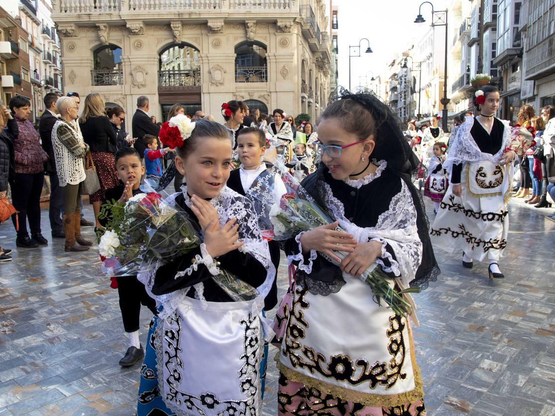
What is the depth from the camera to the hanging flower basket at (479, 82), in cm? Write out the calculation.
Edges: (471, 84), (490, 76)
Real span across the view ≈ 29.0 cm
Span in the image = sqrt((490 - 471)^2 + (84 - 76)^2) = 21 px
Focal length ≈ 500 px
Depth = focal length * real span / span in the image = 500 * 29.0 / 21 = 690.5 cm
